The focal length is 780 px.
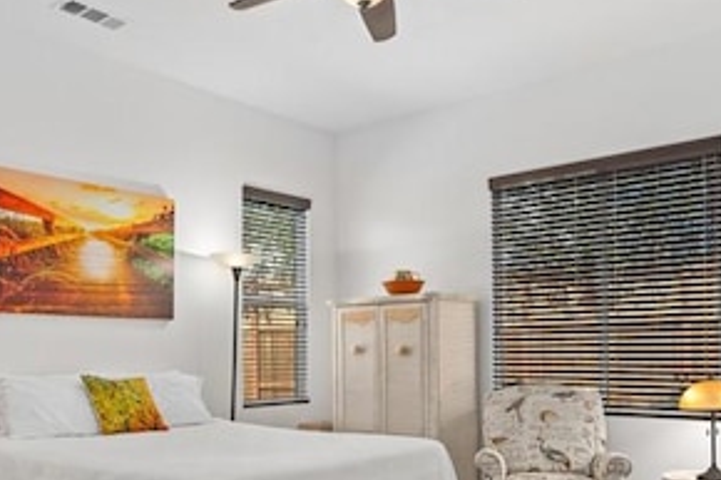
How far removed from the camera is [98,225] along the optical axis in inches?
180

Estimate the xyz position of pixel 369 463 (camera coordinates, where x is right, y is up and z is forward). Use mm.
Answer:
(33, -901, 3051)

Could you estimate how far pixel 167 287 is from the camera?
4.88m

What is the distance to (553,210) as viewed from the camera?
16.9 feet

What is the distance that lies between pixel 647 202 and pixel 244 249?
262cm

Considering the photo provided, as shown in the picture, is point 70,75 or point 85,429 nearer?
point 85,429

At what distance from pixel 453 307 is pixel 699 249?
4.84ft

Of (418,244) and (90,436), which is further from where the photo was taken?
(418,244)

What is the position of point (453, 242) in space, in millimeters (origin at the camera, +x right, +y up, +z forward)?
(644, -39, 5605)

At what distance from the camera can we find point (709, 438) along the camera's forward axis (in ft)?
14.2

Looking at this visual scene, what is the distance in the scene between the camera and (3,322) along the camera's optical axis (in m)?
4.04

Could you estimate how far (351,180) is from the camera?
6.23m

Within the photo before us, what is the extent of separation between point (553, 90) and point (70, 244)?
10.3 ft

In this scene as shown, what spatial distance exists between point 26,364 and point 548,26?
336 centimetres

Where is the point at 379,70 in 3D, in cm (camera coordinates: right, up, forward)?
(10, 102, 508)

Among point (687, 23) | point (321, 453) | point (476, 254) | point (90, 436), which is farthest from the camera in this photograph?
point (476, 254)

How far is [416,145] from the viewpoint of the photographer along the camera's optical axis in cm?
589

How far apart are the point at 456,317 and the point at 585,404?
3.47 ft

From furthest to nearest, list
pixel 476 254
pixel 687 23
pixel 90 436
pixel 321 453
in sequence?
1. pixel 476 254
2. pixel 687 23
3. pixel 90 436
4. pixel 321 453

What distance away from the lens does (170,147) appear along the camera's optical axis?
200 inches

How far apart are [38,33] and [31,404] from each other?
2.06 metres

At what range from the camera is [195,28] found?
4.42m

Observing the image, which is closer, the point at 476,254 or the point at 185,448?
the point at 185,448
